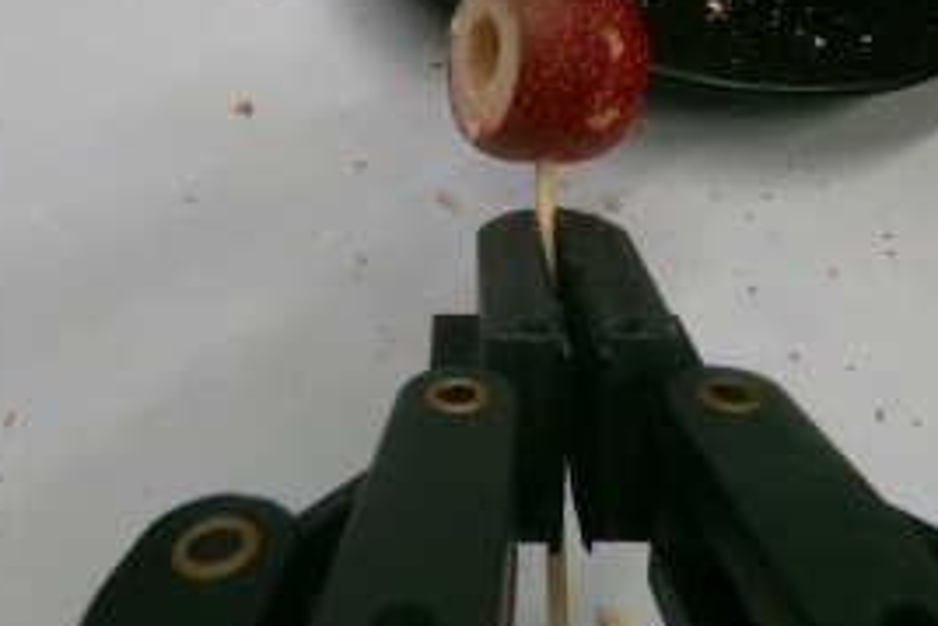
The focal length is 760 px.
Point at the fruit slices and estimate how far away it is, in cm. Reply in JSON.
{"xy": [547, 57], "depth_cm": 8.2}
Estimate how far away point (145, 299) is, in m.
0.147
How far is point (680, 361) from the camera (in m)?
0.076
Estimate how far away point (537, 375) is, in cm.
7.7
